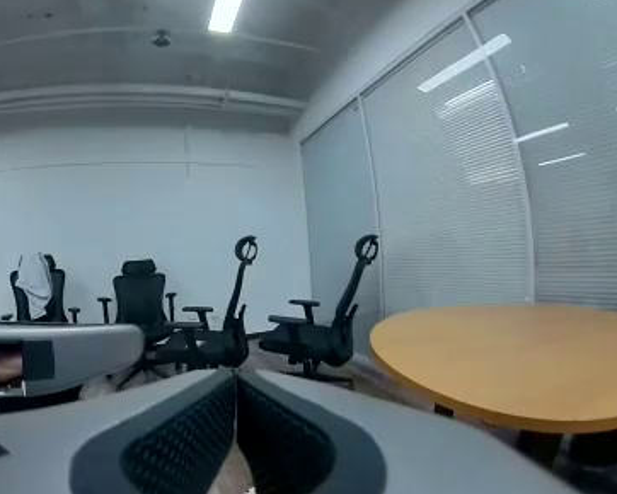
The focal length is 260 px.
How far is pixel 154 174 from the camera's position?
7.579 ft

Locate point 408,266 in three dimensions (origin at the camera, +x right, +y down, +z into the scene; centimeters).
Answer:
(69.7, 13.4, 181.6)

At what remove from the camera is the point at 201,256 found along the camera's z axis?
2.491m

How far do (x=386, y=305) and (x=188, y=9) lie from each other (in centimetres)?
335.6

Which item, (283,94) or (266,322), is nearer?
(266,322)

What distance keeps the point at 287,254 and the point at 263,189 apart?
0.785m

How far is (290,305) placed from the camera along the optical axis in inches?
110.95

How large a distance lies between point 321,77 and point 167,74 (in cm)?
173.9

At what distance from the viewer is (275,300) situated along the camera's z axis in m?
2.754

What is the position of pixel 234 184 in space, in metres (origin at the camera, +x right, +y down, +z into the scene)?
(-0.802, -0.698, 2.719)

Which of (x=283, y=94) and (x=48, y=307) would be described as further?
(x=283, y=94)

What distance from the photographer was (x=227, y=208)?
8.716 ft

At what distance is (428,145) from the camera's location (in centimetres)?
159.5

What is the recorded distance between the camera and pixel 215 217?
2.590 meters

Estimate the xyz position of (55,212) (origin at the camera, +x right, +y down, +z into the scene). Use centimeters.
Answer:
(-247.2, -36.3, 176.1)

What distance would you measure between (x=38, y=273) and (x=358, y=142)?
299.4 centimetres

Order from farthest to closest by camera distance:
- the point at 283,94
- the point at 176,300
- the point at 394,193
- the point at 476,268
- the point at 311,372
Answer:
the point at 283,94 > the point at 176,300 > the point at 394,193 > the point at 311,372 > the point at 476,268

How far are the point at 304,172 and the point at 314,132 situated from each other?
47.7cm

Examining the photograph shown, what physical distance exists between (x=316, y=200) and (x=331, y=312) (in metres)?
1.169

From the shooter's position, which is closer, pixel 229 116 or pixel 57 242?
pixel 57 242

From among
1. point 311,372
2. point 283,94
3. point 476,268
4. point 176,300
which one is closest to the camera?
point 476,268

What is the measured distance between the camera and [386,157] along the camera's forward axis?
6.266 ft

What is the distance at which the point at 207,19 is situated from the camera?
6.741 ft
